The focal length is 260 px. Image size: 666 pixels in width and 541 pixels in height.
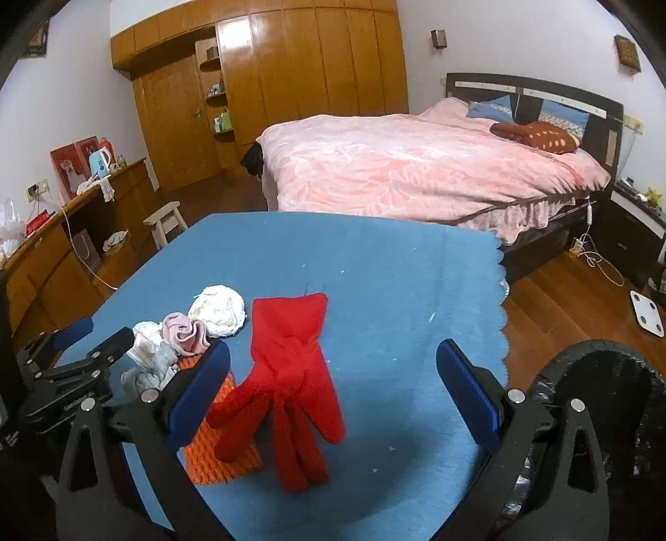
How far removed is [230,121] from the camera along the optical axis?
2376mm

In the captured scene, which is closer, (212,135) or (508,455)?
(508,455)

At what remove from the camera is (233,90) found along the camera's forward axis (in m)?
2.13

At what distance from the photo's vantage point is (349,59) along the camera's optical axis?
7.459 feet

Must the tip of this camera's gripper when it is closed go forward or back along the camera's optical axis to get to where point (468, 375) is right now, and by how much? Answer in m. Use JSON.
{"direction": "back", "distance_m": 0.051}

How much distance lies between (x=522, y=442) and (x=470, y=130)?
1594mm

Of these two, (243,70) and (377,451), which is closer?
(377,451)

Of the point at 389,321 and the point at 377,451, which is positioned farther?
the point at 389,321

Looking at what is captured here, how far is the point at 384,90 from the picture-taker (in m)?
2.63

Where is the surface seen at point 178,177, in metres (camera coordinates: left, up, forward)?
(2.163, 1.337, 2.899)

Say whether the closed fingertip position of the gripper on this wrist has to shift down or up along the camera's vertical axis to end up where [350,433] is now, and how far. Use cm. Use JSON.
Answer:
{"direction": "down", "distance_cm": 8.3}

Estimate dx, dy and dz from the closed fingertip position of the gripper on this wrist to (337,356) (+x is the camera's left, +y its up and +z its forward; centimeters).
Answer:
(-0.2, -3.8, 9.2)

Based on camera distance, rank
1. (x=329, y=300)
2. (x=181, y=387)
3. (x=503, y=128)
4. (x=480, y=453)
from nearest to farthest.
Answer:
(x=181, y=387) → (x=480, y=453) → (x=329, y=300) → (x=503, y=128)

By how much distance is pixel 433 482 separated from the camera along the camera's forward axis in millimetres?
121

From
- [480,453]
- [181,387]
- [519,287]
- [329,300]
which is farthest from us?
[519,287]

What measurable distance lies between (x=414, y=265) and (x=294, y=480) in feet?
0.87

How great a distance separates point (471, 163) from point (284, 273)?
0.64 meters

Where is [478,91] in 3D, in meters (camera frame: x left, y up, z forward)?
(-1.356, 1.705, 1.647)

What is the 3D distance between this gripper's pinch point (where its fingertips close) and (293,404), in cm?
8.9

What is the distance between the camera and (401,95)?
2717 millimetres

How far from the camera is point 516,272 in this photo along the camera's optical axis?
2.783 feet

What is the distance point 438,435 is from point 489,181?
27.86 inches

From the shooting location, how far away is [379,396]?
7.28 inches

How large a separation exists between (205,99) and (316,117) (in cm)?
178.5

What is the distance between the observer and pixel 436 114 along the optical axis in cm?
181.3

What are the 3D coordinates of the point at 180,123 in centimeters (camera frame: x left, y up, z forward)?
(203.2, 198.6, 250.2)

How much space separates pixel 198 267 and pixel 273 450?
0.31 meters
